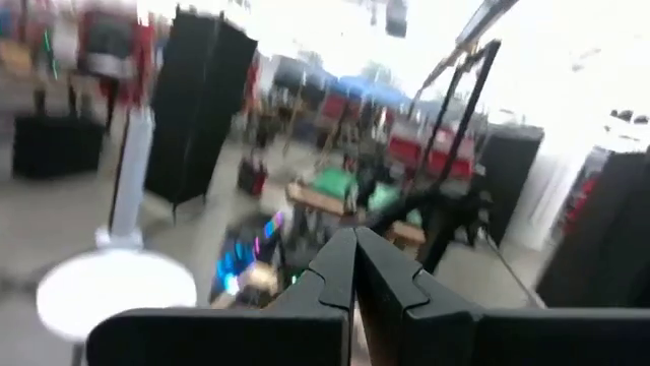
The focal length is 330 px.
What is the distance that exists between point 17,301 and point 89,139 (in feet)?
6.307

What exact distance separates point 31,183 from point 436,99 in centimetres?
484.6

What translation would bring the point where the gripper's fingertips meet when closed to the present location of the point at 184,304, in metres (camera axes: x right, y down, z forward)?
(-0.434, 0.333, 0.863)

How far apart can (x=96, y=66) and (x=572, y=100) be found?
605.6cm

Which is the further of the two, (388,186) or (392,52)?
(392,52)

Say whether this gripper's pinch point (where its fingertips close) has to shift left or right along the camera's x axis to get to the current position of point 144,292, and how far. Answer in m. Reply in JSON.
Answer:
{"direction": "left", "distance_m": 0.561}

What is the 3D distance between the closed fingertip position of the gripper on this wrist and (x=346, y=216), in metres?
1.654

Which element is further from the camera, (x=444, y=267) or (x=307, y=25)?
(x=307, y=25)

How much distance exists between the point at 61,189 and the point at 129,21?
6.880 feet

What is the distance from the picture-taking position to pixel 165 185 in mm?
3098

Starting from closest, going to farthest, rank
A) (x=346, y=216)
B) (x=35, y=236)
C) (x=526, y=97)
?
1. (x=346, y=216)
2. (x=35, y=236)
3. (x=526, y=97)

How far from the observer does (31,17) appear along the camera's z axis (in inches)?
134.45

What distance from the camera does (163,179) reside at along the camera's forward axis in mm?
3094

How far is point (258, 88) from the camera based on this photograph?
5443 mm

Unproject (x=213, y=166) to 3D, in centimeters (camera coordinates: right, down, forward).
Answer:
(-117.9, -20.5, 342.2)

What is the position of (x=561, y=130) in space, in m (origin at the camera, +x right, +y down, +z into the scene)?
(3.362, -0.794, 4.682)

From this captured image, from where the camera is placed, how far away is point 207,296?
2.130 meters

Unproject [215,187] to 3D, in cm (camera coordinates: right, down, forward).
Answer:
(-135.9, 2.0, 401.9)

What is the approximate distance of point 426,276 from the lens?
0.232 ft

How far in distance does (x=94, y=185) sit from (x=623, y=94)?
623.7 cm

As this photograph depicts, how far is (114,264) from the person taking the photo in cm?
106.8

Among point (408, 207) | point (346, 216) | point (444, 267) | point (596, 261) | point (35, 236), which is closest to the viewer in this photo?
point (408, 207)

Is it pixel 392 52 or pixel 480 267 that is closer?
pixel 480 267

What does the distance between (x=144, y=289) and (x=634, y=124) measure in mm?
5902

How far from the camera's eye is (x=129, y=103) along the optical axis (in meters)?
4.200

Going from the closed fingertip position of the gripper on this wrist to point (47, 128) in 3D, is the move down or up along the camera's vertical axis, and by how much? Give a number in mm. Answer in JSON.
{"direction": "up", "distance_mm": 492}

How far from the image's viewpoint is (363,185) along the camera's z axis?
1.768 m
